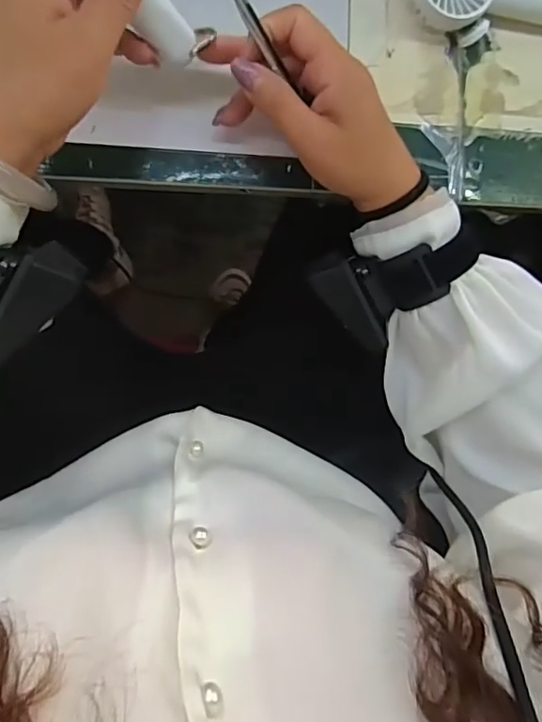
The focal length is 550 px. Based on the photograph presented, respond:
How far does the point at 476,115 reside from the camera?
36.0 centimetres

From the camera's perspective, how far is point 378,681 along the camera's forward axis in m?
0.23

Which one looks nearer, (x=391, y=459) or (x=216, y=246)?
(x=391, y=459)

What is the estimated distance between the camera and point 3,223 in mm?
262

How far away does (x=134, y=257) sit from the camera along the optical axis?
1.04m

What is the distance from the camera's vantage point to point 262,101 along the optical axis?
28.6cm

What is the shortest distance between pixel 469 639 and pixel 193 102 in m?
0.32

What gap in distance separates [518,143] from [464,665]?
0.32 m

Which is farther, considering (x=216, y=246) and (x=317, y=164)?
(x=216, y=246)

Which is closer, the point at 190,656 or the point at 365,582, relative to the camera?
the point at 190,656

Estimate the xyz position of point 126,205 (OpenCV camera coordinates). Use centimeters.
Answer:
(-29.3, -31.8, 108.8)

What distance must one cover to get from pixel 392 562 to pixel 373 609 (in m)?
0.02

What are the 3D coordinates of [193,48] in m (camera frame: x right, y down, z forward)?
(-0.044, -0.176, 0.289)

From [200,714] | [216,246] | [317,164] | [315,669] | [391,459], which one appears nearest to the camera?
[200,714]

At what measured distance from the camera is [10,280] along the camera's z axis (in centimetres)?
27.5

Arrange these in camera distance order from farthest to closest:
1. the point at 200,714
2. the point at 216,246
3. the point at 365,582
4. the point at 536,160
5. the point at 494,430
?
the point at 216,246
the point at 536,160
the point at 494,430
the point at 365,582
the point at 200,714

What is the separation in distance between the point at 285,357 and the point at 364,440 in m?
0.09

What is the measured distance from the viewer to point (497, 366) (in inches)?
12.38

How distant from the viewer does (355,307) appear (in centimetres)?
35.6

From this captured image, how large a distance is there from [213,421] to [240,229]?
27.41 inches

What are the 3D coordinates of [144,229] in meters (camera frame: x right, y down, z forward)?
(-0.259, -0.272, 1.105)

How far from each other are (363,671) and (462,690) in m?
0.04

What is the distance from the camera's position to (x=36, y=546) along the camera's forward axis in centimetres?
24.8
